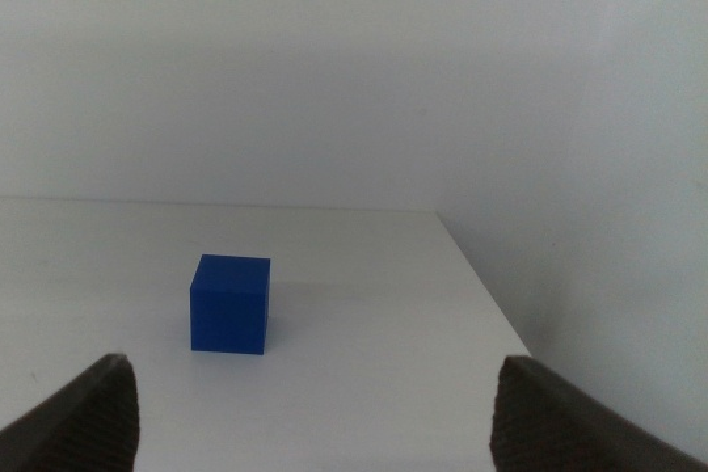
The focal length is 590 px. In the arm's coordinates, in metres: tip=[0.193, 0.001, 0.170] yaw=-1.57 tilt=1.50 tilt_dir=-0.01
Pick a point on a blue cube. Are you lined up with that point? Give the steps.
Blue cube: pixel (230, 304)
Where the gripper would land if lowered vertically: below the image
Offset right in the image ≈ -0.036 m
Offset up in the image ≈ 0.245 m
Image right, in the arm's axes = (cos(yaw), sin(yaw)) = (cos(-1.57), sin(-1.57)) = (0.001, -1.000)
Image up, in the arm's axes = (-sin(yaw), cos(yaw)) = (1.000, 0.001)
Move = offset right × image right + offset up × image up = -0.036 × (0.001, -1.000) + 0.245 × (1.000, 0.001) = (0.245, 0.036) m
Target = tip + move = (0.193, 0.001) + (0.245, 0.036) = (0.438, 0.037) m
Length of the move = √(0.245² + 0.036²) = 0.248 m
Lined up (within 0.02 m)? 0.248 ≥ 0.02, so no
